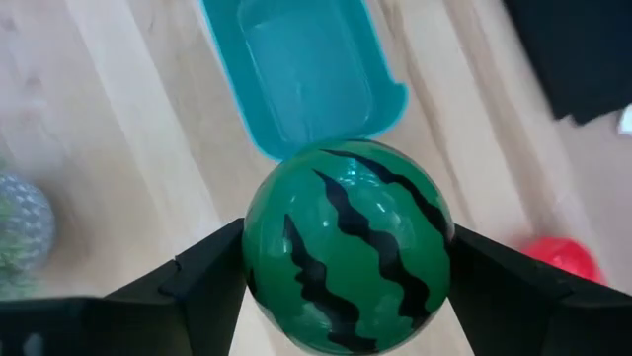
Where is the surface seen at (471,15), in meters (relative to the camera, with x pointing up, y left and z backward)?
(0.130, -0.120, -0.248)

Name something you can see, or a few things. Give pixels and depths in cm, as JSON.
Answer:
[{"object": "tupperware", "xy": [301, 73], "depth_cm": 24.9}]

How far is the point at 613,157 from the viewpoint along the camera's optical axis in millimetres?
248

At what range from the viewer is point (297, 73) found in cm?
24.9

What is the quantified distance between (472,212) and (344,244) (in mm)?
211

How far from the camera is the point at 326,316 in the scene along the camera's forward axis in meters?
0.077

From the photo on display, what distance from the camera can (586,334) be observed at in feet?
0.176

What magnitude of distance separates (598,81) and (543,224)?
4.46 inches

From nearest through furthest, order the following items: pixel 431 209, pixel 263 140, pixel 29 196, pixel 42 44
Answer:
pixel 431 209 < pixel 263 140 < pixel 29 196 < pixel 42 44

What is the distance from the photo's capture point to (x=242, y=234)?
0.092m

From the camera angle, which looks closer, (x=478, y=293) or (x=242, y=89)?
(x=478, y=293)

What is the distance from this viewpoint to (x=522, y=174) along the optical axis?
0.820 ft

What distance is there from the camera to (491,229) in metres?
0.252

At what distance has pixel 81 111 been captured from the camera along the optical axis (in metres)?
0.257

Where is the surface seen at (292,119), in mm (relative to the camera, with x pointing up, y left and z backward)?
(48, 20, -250)

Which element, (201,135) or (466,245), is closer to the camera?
(466,245)

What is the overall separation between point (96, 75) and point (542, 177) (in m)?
0.366

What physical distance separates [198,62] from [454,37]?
20.3 centimetres
